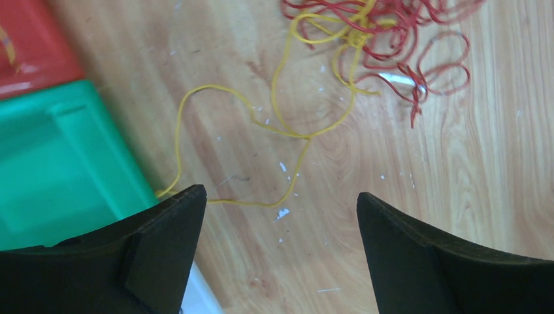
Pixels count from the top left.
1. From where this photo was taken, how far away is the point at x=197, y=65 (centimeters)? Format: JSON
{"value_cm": 20.2}
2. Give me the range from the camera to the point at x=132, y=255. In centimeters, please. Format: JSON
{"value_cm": 8.0}
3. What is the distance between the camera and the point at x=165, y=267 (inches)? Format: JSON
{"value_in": 4.0}
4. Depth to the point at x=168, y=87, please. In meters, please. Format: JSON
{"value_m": 0.209}
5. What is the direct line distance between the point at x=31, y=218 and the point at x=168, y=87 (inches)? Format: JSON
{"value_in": 7.4}
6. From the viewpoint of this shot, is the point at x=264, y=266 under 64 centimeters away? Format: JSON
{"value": true}
